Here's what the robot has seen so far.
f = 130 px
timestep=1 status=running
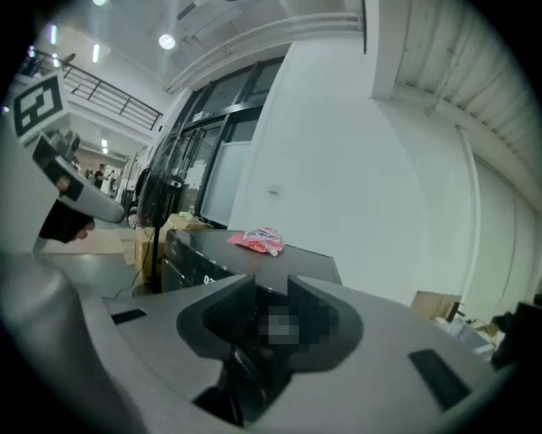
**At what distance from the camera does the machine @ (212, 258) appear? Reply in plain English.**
About 27.7 centimetres from the camera.

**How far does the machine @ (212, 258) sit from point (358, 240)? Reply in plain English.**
90.3 centimetres

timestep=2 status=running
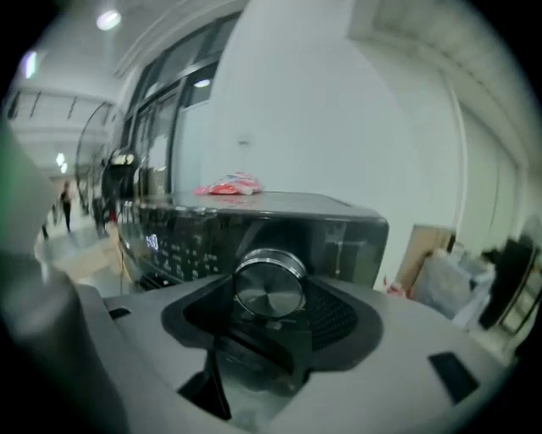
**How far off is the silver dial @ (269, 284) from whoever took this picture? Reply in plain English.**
8.6 centimetres.

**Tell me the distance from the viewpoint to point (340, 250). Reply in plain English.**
Estimated at 9.4 centimetres.

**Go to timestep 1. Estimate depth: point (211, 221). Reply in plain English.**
Estimated at 178.2 centimetres.

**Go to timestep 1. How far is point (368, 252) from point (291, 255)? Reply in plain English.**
Best guess: 65.4 centimetres.

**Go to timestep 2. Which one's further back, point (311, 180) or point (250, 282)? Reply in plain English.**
That would be point (311, 180).

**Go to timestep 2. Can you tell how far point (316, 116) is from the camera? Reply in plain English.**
Roughly 68.8 centimetres.

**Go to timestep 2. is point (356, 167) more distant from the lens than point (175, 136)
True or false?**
False

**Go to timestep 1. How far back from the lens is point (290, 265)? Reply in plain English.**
Close to 36.5 centimetres.

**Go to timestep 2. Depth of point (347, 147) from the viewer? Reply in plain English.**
Estimated at 68.5 centimetres.

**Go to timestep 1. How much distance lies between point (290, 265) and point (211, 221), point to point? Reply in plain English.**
Just about 170.5 centimetres.

